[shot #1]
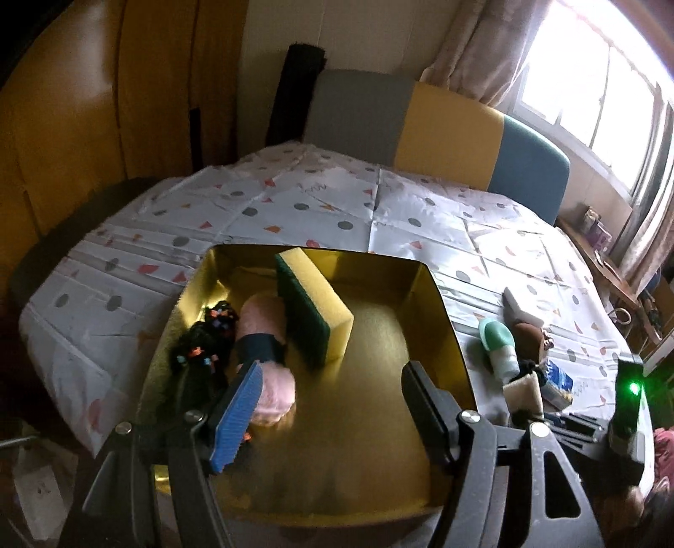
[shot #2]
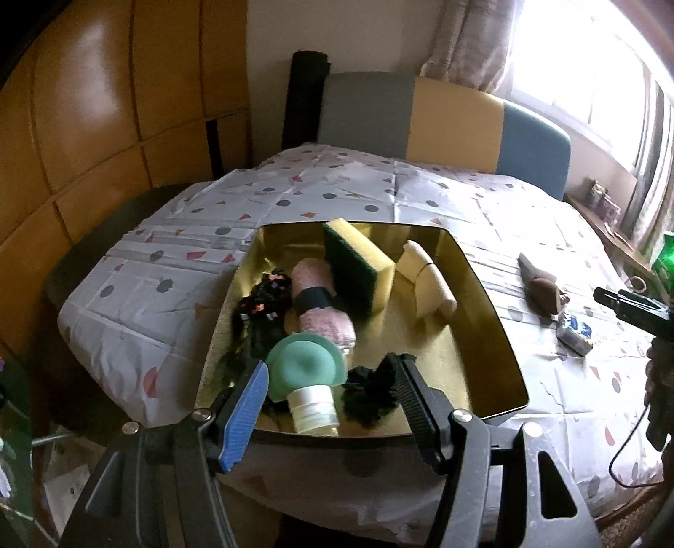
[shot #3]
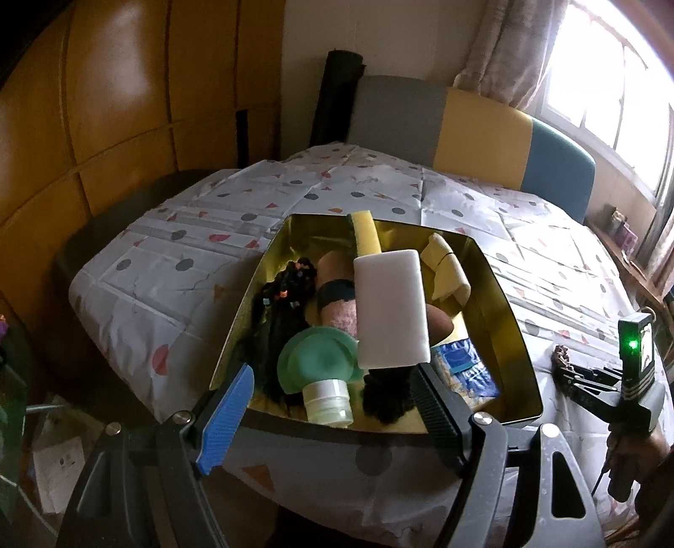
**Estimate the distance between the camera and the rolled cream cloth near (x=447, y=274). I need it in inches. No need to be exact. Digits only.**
12

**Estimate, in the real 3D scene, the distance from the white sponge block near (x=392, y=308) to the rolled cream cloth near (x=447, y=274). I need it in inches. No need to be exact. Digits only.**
6

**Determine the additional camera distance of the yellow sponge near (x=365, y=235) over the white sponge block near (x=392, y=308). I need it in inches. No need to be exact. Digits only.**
3

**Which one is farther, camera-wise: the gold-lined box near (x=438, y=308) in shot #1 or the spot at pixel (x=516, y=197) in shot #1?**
spot at pixel (x=516, y=197) in shot #1

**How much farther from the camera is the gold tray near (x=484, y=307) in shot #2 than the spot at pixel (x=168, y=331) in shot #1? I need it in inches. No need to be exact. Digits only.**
2

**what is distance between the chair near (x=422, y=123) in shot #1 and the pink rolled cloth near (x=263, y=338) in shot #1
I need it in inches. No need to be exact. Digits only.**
37

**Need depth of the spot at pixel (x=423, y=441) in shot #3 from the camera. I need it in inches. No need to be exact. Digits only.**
7

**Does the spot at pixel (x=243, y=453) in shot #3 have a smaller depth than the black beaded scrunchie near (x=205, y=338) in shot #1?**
yes

